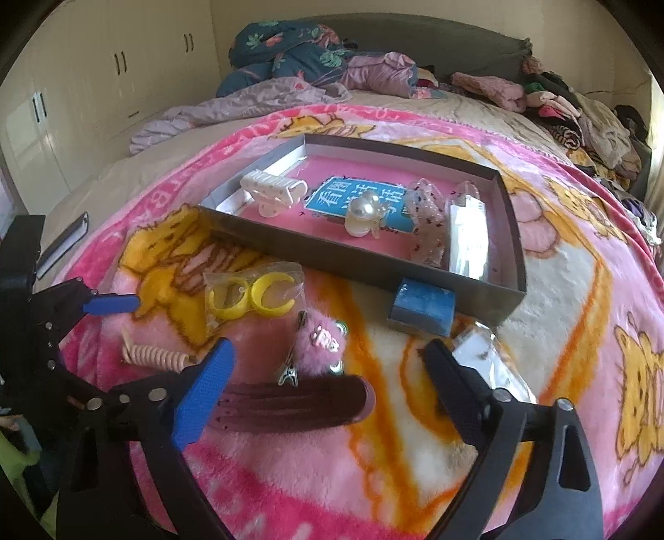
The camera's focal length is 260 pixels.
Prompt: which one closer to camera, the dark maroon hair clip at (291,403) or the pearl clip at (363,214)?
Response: The dark maroon hair clip.

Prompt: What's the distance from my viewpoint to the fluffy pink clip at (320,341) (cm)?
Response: 13.7 centimeters.

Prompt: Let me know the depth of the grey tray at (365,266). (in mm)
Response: 182 millimeters.

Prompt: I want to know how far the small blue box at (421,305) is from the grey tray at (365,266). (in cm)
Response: 5.0 centimeters.

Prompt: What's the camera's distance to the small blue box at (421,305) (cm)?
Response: 15.5 centimeters.

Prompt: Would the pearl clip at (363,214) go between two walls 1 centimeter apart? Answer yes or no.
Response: No.

